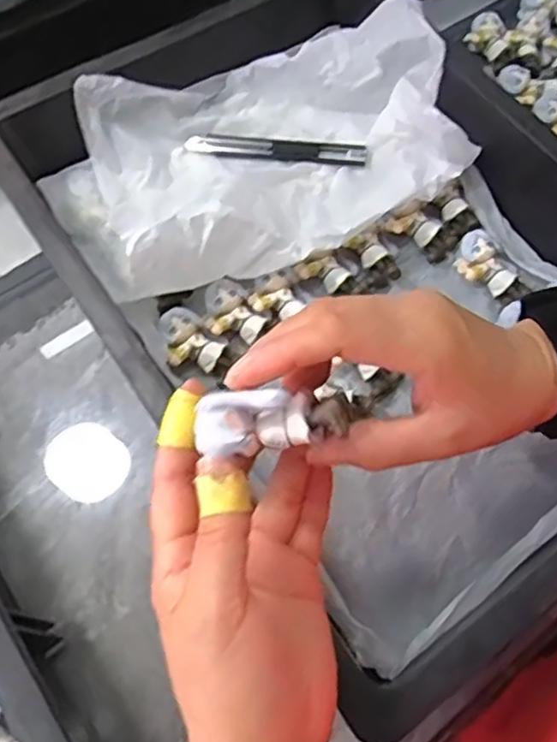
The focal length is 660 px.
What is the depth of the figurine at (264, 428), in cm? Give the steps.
Opposite edges: (193, 429), (355, 413)
Physical span parallel to the image plane ≈ 6.4 cm
Apparent span = sqrt((355 - 193)^2 + (429 - 413)^2) = 163 px
Distance = focal length * physical span / apparent span = 660 * 6.4 / 163 = 25.9 cm
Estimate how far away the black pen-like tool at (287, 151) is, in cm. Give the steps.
Opposite edges: (185, 144), (368, 157)
Physical span parallel to the image plane ≈ 14.1 cm
Apparent span = sqrt((368 - 185)^2 + (157 - 144)^2) = 183 px
Distance = focal length * physical span / apparent span = 660 * 14.1 / 183 = 50.9 cm
